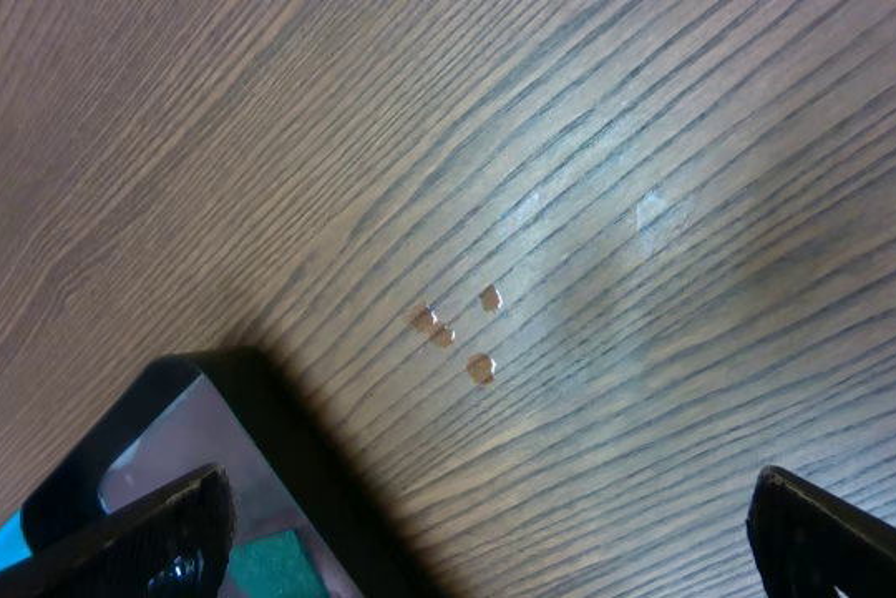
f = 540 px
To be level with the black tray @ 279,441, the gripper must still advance 12.4 centimetres.
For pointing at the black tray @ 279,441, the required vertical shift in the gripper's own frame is down.
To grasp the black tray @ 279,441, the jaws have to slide left.
